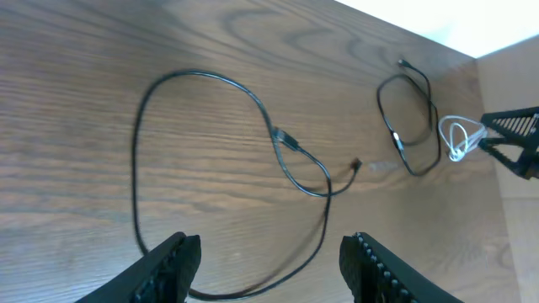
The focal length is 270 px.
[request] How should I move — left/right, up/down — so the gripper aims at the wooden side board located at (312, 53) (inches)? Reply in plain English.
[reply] 2.6 inches to the right and 0.8 inches up in the gripper frame.
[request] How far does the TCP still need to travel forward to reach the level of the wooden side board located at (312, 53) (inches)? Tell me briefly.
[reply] It's 15.7 inches.
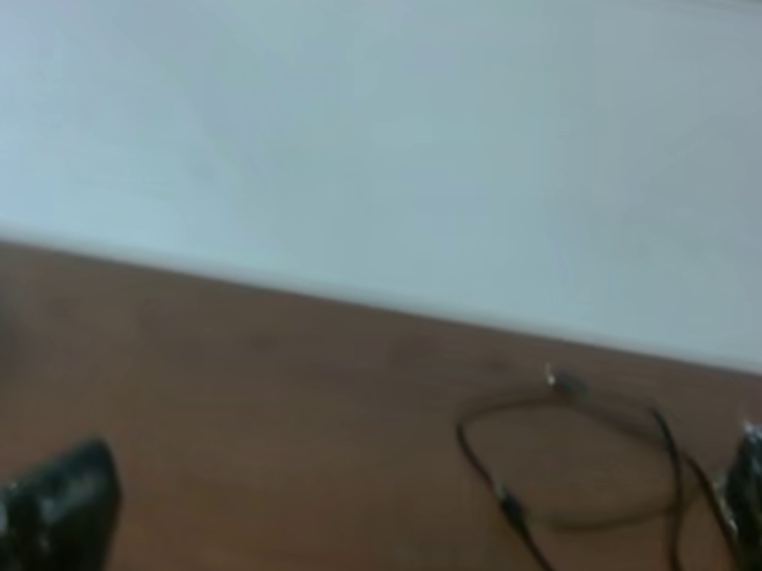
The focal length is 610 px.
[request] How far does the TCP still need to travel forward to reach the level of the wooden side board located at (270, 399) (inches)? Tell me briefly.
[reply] It's 13.3 inches.
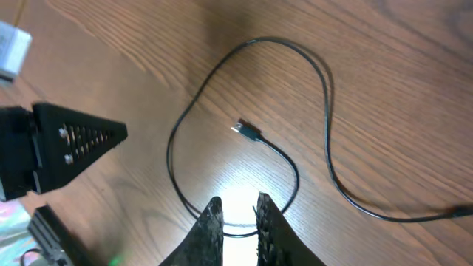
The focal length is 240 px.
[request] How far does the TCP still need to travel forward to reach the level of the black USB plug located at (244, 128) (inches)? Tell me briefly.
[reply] It's 9.8 inches.
